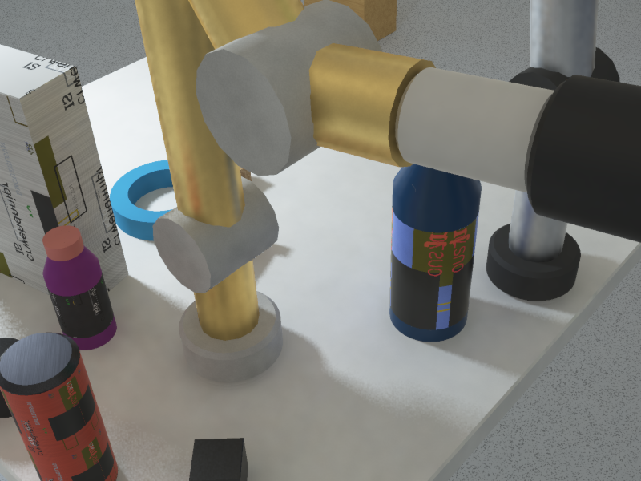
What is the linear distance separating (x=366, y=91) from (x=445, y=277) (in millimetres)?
318

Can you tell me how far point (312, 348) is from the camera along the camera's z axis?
27.22 inches

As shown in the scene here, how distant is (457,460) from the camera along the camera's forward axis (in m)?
0.614

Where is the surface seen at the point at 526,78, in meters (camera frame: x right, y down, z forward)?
(0.156, -0.124, 0.610)

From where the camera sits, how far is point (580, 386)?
1442 mm

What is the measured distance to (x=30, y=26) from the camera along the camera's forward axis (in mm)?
2749

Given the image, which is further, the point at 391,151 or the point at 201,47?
the point at 201,47

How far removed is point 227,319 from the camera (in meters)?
0.640

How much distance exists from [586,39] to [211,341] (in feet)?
1.219

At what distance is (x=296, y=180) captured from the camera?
0.887m

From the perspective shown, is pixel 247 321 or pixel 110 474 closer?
pixel 110 474

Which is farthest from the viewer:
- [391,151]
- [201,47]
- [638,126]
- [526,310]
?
[526,310]

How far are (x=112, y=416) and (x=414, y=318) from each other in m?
0.260

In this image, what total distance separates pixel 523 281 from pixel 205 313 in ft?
0.924

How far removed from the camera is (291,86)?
1.188 ft

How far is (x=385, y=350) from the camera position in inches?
27.01

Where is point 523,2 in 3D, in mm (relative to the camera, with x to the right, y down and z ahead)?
(698, -819, 2752)
